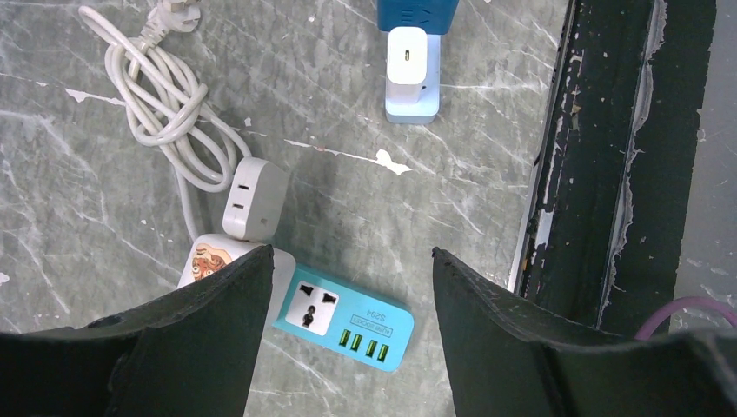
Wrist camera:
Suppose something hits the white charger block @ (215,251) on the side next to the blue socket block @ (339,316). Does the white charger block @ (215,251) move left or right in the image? left
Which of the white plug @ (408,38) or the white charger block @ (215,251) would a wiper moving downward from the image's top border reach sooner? the white plug
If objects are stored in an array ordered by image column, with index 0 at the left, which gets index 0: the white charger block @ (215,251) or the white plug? the white charger block
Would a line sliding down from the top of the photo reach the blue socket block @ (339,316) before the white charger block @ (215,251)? no
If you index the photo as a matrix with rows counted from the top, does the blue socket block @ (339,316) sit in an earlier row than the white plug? no
